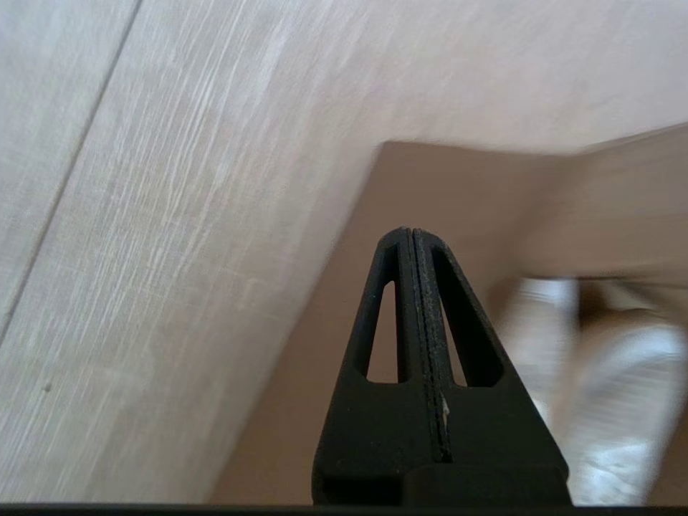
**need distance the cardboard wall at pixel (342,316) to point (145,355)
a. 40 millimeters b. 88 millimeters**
b.

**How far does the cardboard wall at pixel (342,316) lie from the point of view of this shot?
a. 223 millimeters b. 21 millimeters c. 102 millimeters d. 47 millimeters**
a.

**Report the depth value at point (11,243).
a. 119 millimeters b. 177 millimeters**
b.

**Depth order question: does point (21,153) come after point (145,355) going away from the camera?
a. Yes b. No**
b.

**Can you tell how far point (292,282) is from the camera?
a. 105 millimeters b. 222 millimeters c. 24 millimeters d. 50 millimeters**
b.

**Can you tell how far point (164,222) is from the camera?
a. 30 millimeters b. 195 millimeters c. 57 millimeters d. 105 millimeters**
b.

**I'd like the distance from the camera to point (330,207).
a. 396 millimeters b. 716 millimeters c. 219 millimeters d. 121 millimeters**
c.

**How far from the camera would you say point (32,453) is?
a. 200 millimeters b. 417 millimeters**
a.

